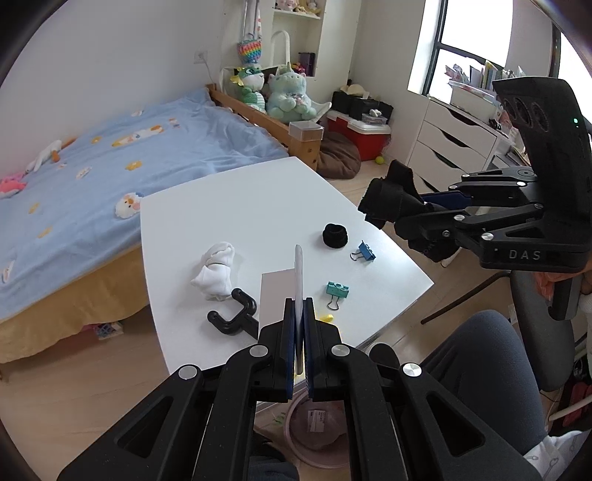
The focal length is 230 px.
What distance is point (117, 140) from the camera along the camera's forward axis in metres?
0.74

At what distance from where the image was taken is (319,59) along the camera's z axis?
1.16 meters

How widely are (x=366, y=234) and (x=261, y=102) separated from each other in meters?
1.06

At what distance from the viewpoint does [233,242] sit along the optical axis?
0.30m

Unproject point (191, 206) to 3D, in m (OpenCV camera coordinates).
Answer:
(-0.177, -0.074, 0.342)

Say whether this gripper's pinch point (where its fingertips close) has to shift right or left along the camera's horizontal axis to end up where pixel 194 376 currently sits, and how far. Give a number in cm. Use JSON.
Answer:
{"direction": "left", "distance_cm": 3.5}

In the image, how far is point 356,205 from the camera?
1.21 metres

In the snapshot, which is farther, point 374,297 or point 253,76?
point 253,76

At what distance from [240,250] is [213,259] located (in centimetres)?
5.8

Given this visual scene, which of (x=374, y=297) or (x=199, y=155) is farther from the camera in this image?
(x=199, y=155)

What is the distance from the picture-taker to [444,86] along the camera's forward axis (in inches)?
43.57

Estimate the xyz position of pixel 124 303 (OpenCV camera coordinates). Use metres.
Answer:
(-0.469, 0.142, 0.468)

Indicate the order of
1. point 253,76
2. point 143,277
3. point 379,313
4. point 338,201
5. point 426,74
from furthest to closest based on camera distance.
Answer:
point 426,74, point 253,76, point 143,277, point 338,201, point 379,313

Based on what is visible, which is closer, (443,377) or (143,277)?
(443,377)

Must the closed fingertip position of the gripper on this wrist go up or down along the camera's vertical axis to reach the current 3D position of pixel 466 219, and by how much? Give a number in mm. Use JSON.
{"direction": "up", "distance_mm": 54}

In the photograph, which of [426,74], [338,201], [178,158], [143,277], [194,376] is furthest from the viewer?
[426,74]

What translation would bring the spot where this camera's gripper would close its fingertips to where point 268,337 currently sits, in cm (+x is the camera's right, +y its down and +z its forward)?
(-1.2, 0.2, -3.9)

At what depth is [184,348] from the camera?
0.649 ft

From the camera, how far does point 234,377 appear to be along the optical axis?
64mm

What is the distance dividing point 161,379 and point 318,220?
67.5 cm

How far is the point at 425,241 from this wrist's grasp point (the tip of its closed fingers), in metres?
0.10

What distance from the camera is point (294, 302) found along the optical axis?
11.2 centimetres

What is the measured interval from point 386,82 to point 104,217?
184.6cm

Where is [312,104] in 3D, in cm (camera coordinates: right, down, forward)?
(7.5, -82.7, 109.2)

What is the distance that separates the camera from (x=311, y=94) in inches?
53.03

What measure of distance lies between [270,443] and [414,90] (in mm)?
2054

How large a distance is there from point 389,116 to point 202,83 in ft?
4.32
